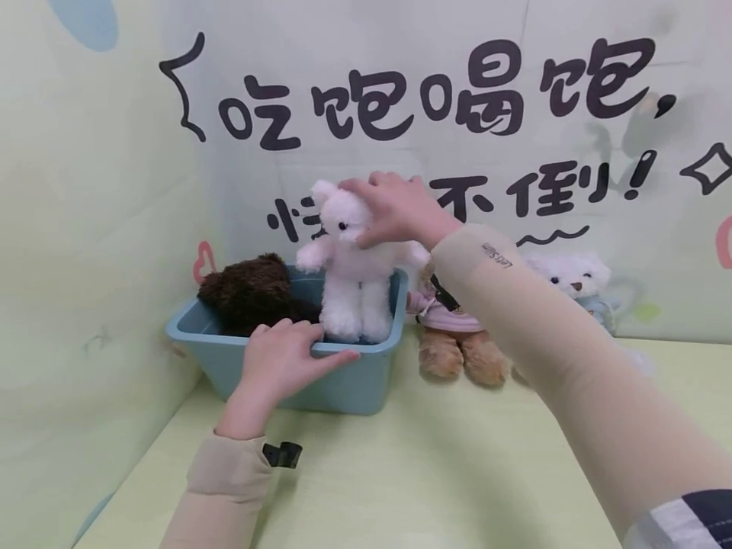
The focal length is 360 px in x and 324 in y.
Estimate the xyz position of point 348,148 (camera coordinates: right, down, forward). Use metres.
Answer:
(-0.027, -0.222, 0.582)

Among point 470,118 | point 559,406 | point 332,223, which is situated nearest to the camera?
point 559,406

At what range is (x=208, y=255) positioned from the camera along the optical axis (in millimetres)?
611

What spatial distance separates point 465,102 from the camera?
0.521 metres

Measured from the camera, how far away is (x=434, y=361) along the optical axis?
23.06 inches

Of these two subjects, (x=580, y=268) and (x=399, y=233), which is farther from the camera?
(x=580, y=268)

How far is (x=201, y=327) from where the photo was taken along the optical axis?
0.558 meters

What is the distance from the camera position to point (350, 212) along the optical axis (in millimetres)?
469

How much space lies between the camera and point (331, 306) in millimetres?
566

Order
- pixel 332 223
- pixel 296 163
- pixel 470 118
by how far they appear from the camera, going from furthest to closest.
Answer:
pixel 296 163 > pixel 470 118 > pixel 332 223

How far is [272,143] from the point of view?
57.1 cm

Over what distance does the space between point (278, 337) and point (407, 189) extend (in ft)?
0.811

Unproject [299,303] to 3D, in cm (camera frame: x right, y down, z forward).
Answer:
(-12.1, 5.8, 67.0)

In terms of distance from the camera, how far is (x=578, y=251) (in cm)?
62.9

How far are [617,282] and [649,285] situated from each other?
0.169ft

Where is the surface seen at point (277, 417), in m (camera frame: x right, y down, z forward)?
(-0.137, 0.245, 0.571)

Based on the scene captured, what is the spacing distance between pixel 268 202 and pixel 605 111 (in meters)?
0.538

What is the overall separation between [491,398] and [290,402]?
1.039 ft

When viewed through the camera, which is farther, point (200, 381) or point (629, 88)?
point (200, 381)

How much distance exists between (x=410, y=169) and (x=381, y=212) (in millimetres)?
195

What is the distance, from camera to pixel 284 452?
414mm

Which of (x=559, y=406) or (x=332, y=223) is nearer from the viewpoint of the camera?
(x=559, y=406)

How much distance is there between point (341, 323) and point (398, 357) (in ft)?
0.592
